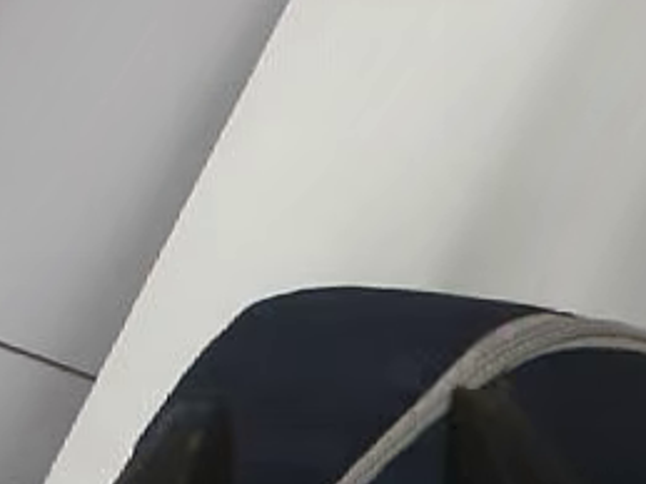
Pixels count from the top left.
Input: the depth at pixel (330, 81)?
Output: Approx. 0.760 m
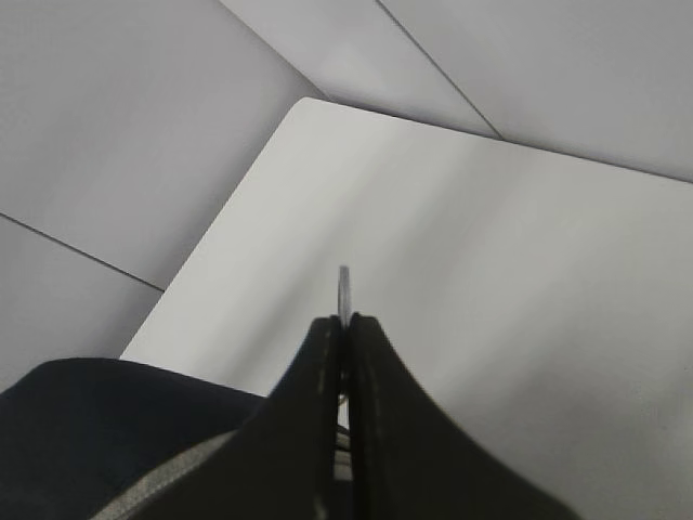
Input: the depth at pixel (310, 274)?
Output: Approx. 0.488 m
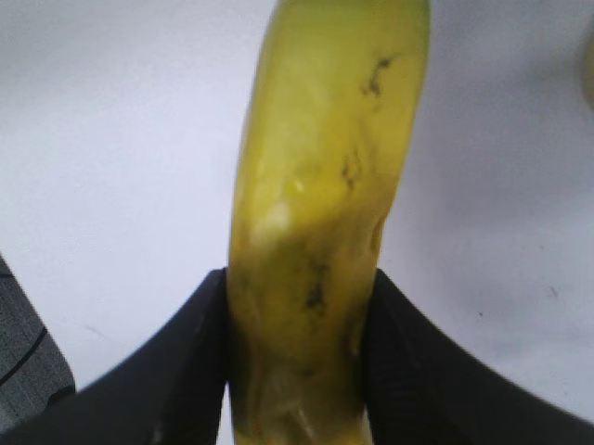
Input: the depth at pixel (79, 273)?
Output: Approx. 0.214 m
